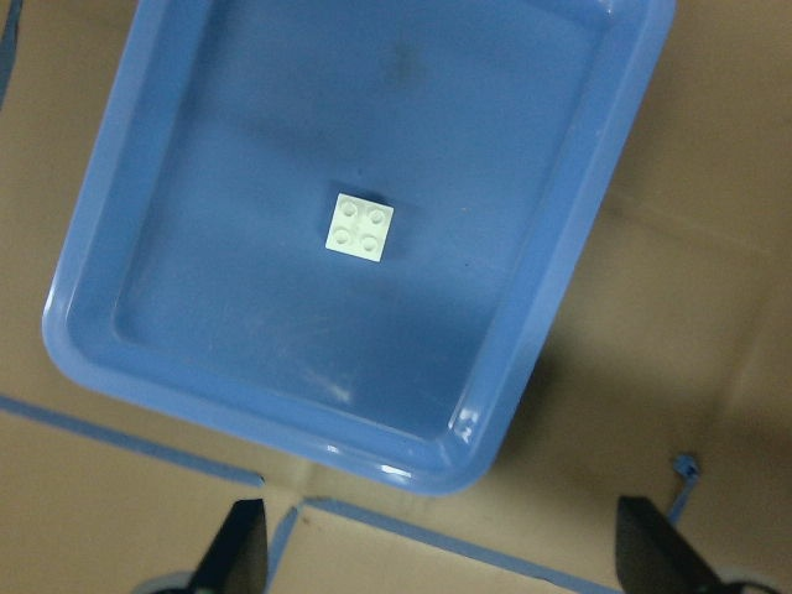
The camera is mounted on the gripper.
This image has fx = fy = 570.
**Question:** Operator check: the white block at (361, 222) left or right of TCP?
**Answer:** Left.

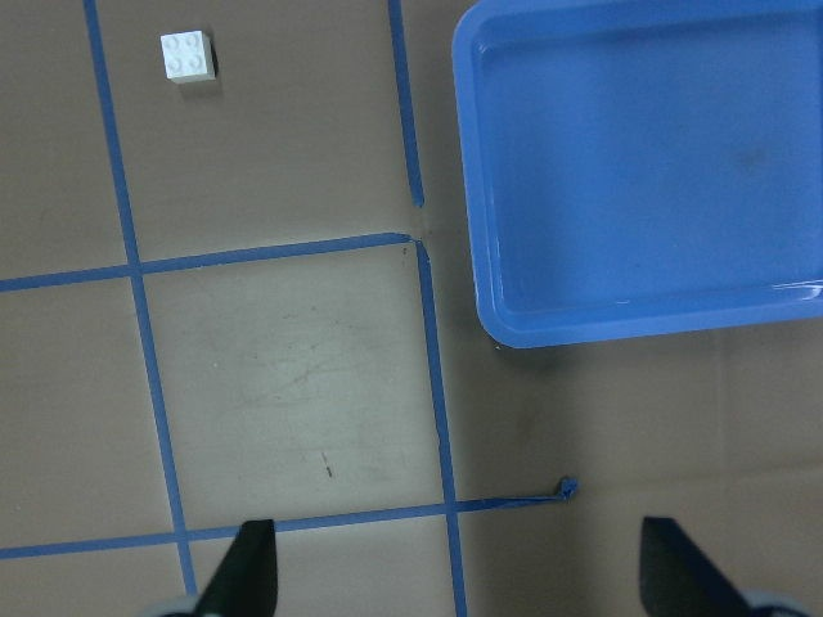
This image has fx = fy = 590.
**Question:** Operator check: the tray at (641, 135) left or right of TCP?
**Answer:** Right.

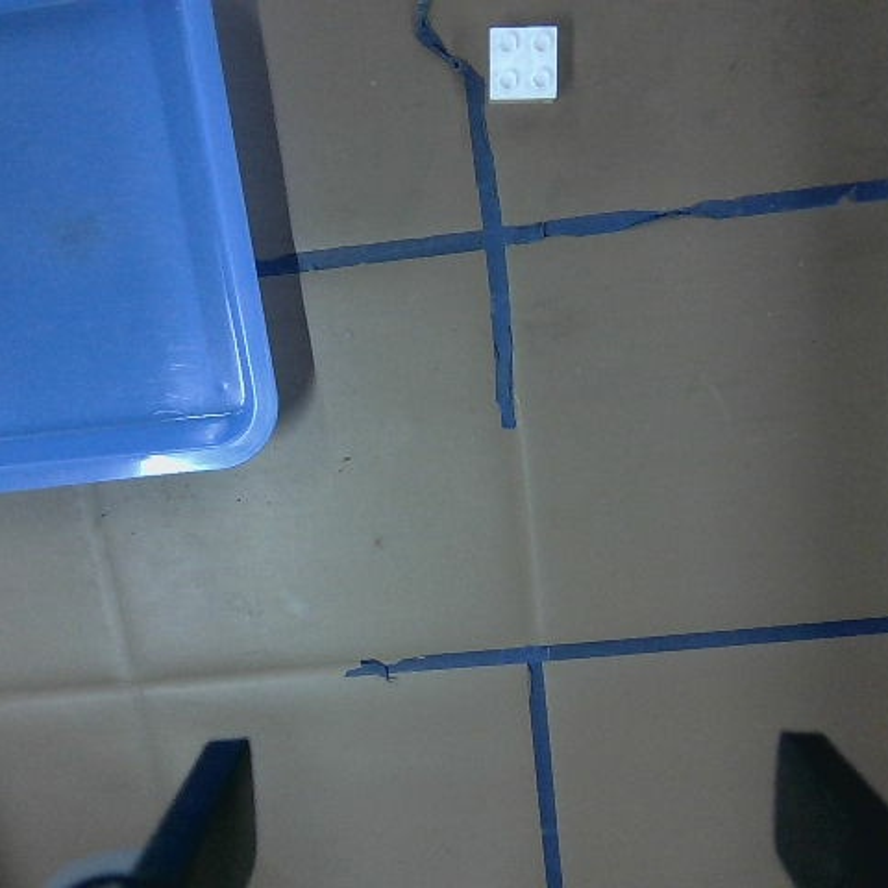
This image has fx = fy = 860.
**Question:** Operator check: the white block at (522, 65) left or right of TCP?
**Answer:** Right.

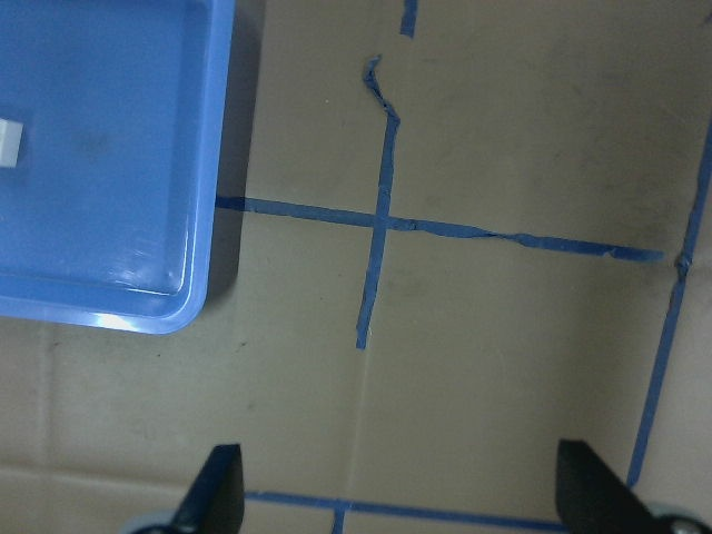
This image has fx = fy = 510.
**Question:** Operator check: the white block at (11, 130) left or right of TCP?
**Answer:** Left.

